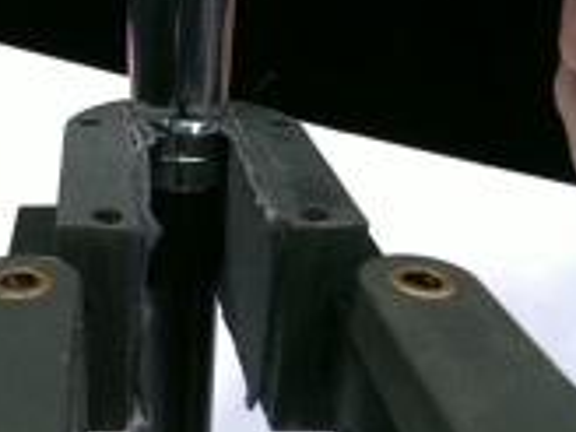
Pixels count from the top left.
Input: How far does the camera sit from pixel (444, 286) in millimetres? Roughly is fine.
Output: 79
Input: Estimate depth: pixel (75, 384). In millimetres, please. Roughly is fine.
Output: 59
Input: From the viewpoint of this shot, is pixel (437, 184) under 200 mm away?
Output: No
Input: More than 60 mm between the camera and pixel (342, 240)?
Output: Yes
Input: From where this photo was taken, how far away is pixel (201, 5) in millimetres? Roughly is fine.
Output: 85
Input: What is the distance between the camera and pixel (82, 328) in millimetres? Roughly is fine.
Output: 69
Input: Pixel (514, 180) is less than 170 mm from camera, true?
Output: No
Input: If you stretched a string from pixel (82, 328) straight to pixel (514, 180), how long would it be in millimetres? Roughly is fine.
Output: 383
